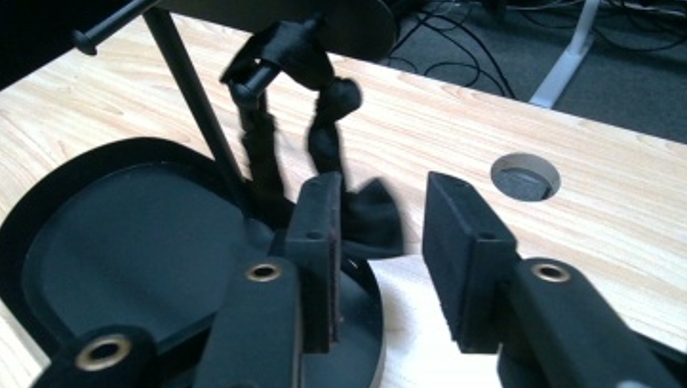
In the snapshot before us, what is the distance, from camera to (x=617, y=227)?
0.271 metres

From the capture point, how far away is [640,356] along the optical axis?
0.168ft

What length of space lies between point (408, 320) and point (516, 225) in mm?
103

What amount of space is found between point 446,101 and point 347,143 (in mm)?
101

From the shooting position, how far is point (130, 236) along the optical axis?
0.312 meters

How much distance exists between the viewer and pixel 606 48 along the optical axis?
144.6 cm

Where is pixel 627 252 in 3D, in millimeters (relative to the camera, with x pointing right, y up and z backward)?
(181, -37, -259)

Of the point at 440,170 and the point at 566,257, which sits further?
the point at 440,170

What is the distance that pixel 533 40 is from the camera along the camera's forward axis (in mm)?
1524

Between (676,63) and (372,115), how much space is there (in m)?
1.507

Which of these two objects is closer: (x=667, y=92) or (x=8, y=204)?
(x=8, y=204)

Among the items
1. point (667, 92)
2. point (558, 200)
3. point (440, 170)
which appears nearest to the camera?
point (558, 200)

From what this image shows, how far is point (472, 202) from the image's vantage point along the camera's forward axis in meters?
0.088

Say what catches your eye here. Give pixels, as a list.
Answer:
- strap (326, 107)

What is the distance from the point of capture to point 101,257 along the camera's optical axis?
30.3 centimetres

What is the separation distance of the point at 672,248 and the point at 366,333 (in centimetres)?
20.1

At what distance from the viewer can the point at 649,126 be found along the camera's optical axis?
1187mm

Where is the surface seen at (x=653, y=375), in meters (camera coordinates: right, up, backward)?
(0.037, -0.022, -0.048)
